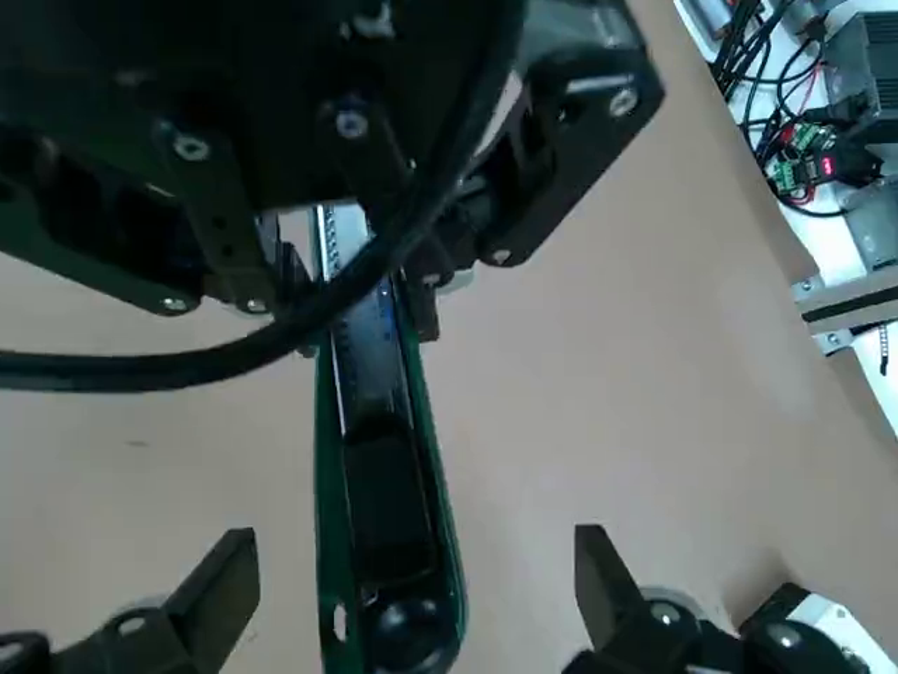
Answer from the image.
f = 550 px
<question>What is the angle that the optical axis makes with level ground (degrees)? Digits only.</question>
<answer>80</answer>
